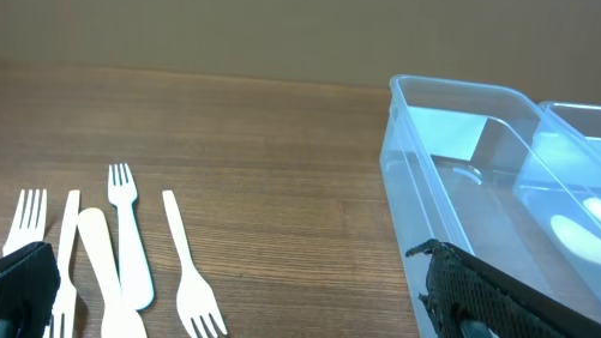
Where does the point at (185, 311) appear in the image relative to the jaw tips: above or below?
Below.
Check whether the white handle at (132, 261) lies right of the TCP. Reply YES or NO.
NO.
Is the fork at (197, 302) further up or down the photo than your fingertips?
Down.
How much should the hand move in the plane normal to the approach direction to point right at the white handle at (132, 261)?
Left: 8.4 centimeters and down: 15.0 centimeters.
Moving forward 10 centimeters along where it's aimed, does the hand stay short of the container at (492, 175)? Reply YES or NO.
YES.
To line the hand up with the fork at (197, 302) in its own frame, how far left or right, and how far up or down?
Left: 3.2 centimeters and down: 15.8 centimeters.
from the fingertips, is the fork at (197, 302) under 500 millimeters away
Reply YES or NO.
YES.
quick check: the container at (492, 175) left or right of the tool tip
Right.
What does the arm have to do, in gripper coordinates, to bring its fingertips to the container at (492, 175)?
Right: 26.9 centimeters, down: 16.3 centimeters and forward: 28.2 centimeters.
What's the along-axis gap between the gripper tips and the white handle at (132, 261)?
14.6 centimeters.
